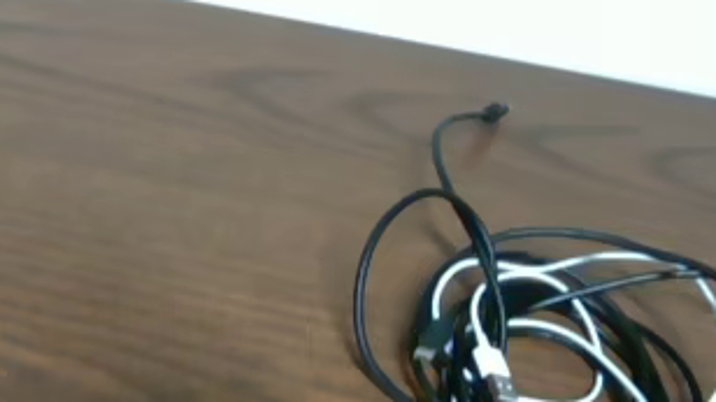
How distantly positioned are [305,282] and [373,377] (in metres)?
0.062

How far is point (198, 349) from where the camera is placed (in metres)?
0.335

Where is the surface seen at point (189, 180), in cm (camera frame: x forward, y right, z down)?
(41.9, -9.5, -1.2)

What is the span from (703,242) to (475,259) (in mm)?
187

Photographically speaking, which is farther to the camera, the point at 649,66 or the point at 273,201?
the point at 649,66

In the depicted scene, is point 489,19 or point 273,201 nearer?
point 273,201

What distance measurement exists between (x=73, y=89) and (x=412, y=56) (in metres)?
0.248

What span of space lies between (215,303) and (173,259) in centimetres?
3.4

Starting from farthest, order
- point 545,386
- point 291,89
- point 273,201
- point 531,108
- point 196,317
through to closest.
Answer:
1. point 531,108
2. point 291,89
3. point 273,201
4. point 545,386
5. point 196,317

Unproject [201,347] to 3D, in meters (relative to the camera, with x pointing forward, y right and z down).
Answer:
(0.336, -0.072, 0.067)

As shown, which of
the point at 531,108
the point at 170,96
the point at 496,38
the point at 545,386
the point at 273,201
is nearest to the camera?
the point at 545,386

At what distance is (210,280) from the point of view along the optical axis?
1.208ft

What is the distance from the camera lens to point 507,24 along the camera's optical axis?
59.2 cm

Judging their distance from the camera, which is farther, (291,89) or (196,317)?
(291,89)

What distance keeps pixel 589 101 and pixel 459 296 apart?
0.248 m

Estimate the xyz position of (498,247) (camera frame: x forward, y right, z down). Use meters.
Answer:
(0.442, 0.077, 0.027)

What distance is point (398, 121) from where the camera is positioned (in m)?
0.511

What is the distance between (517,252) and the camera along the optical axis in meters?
0.436

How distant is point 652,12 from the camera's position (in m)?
0.590

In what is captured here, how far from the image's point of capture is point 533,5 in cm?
58.3

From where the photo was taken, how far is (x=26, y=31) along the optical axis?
49.1 cm

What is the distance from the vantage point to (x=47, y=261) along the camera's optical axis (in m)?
0.350

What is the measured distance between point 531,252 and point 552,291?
44 mm
